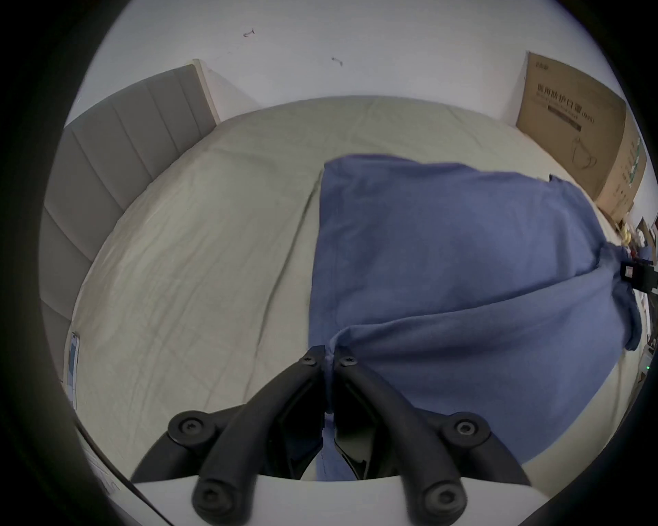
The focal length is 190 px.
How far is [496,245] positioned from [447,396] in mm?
143

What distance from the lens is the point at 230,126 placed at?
0.541 meters

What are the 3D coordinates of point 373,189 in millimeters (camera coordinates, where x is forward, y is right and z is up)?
(197, 47, 80)

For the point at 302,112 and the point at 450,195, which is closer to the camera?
the point at 450,195

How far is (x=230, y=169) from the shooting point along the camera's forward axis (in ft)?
0.933

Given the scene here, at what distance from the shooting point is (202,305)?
147 mm

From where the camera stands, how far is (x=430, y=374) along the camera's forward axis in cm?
10.1

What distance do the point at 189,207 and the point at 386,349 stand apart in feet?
1.035

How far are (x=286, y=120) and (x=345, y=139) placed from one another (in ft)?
0.873

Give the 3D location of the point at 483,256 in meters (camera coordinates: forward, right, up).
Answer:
(0.138, 0.137, 0.006)

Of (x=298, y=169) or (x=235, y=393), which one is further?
(x=298, y=169)

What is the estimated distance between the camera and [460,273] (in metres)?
0.134

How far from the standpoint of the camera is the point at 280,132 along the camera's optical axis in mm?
364

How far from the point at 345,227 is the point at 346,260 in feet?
0.116

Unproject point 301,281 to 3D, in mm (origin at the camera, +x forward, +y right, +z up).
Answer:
(151, -22, -14)

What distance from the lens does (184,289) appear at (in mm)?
158

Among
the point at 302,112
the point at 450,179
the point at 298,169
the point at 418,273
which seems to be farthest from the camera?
the point at 302,112

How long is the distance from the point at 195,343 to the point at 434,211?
25.1 cm

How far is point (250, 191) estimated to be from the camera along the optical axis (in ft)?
0.758

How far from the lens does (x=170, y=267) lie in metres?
0.178

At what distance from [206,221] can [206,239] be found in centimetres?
3.6

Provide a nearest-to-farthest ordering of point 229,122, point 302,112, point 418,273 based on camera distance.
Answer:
point 418,273 → point 302,112 → point 229,122

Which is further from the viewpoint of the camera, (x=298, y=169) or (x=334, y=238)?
(x=298, y=169)
